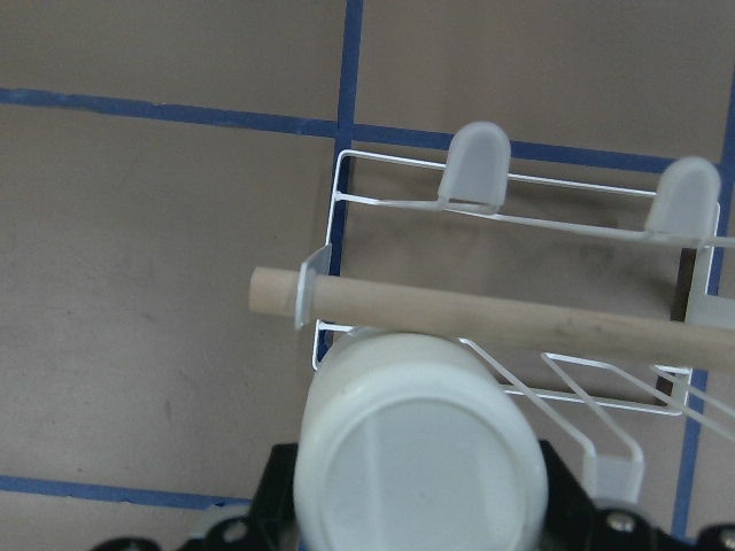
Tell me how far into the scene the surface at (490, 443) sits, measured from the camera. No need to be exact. 13 cm
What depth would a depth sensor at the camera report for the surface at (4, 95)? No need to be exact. 32 cm
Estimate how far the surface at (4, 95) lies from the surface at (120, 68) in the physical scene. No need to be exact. 7 cm
